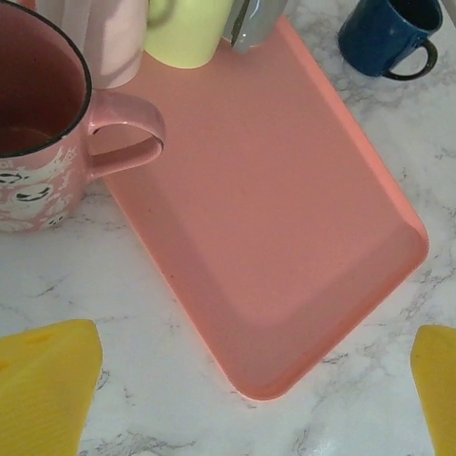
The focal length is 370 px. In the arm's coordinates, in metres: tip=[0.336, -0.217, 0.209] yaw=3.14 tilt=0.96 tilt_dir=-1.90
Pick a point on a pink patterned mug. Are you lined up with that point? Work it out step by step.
Pink patterned mug: pixel (8, 142)
Spot straight below the gripper: (142, 358)
Offset right in the picture: about -0.112 m
Offset up in the picture: about 0.142 m
Picture right, in the arm's axes = (cos(yaw), sin(yaw)) = (cos(3.14), sin(3.14)) = (-1.000, 0.002)
Picture up, in the arm's axes = (-sin(yaw), cos(yaw)) = (-0.002, -1.000)
Move = offset right * picture right + offset up * picture up = -0.112 * (-1.000, 0.002) + 0.142 * (-0.002, -1.000) = (0.112, -0.142) m
Target = tip + move = (0.336, -0.217) + (0.112, -0.142) = (0.448, -0.359) m
Length of the move = sqrt(0.112^2 + (-0.142)^2) = 0.181 m
Lined up (within 0.02 m)? 0.181 >= 0.02, so no
